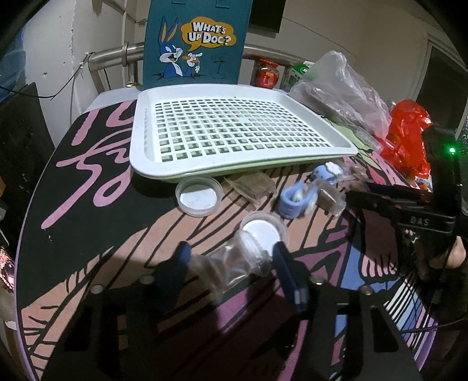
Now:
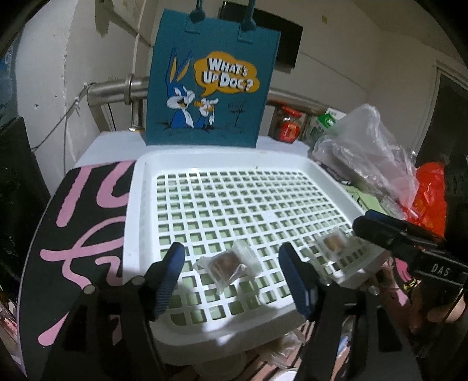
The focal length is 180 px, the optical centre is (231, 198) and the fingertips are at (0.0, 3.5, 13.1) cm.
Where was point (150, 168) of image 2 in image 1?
[149, 98]
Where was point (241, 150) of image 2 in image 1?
[223, 85]
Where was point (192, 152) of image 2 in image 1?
[182, 86]
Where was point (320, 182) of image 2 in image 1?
[294, 109]
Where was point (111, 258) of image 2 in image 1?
[119, 149]
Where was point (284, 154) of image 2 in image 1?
[259, 88]
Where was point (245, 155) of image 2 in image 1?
[226, 88]
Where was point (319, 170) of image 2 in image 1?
[292, 100]
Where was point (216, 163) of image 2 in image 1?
[201, 94]
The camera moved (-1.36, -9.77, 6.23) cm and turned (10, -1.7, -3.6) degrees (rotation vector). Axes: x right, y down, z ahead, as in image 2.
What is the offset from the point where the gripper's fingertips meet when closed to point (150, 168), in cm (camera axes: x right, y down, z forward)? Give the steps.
Match in image 1: (149, 98)
Lens distortion: too large to triangulate
Depth: about 23.9 cm
Right of the camera: about -11.8 cm
Down from the camera: about -4.2 cm
Offset = (right, down, depth) - fingertips = (-11.8, -4.2, 23.9) - (0.0, 3.5, 13.1) = (-11.8, -7.7, 10.8) cm
If I closed now, would that point be between the fingertips? no
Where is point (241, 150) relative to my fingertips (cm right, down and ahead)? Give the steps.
Match in image 1: (223, 85)
Lens distortion: too large to triangulate
Depth: about 30.2 cm
Right of the camera = (x - centre x) * depth / focal length = (241 - 231) * 30.2 / 180 = 1.7 cm
Down from the camera = (y - centre y) * depth / focal length = (150 - 198) * 30.2 / 180 = -8.1 cm
Offset = (right, down, depth) - fingertips = (1.7, -8.1, 30.2) - (0.0, 3.5, 13.1) = (1.7, -11.6, 17.1) cm
If I closed now, would that point be between the fingertips? no
